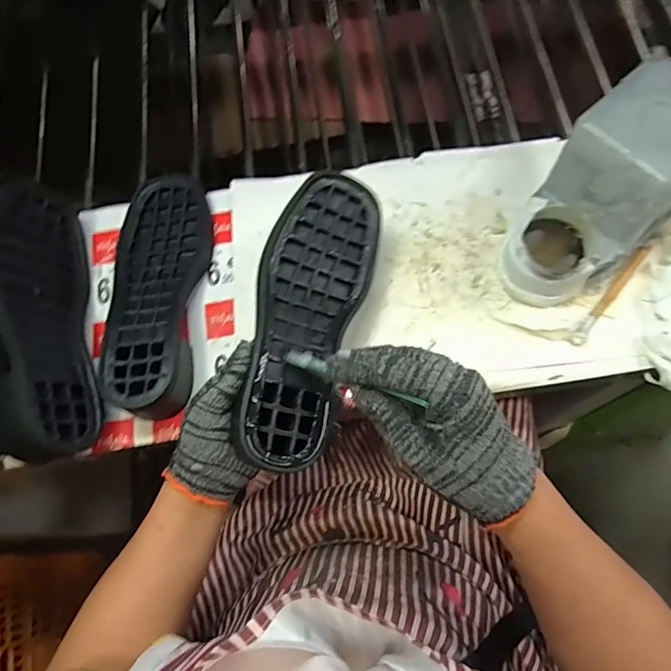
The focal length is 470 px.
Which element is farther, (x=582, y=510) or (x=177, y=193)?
(x=582, y=510)

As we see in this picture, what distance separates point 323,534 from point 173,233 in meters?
0.35

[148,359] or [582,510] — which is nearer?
[148,359]

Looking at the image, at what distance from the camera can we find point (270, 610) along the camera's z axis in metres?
0.24

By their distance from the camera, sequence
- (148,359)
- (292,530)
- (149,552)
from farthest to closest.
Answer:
1. (292,530)
2. (148,359)
3. (149,552)

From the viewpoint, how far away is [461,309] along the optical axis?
46.3 centimetres

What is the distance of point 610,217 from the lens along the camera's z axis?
16.69 inches

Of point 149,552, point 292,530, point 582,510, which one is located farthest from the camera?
point 582,510

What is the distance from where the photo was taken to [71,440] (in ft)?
1.32

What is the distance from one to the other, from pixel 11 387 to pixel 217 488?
18.5 cm

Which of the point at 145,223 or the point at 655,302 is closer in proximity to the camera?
the point at 655,302

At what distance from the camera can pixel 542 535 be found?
10.65 inches

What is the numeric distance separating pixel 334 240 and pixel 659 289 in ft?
1.01

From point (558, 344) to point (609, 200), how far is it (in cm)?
12.9

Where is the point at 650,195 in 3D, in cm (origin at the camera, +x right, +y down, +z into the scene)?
(25.6, -11.2, 38.8)

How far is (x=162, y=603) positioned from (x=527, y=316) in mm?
406

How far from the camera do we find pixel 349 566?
395 millimetres

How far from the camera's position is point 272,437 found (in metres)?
0.33

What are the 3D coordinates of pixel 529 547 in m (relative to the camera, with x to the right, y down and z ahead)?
(0.119, 0.130, 0.272)

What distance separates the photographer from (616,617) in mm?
257

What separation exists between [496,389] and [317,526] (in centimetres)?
24.0

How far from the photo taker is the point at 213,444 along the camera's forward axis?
35.0 cm

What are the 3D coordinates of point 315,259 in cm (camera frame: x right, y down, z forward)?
(-1.6, -6.2, 41.7)
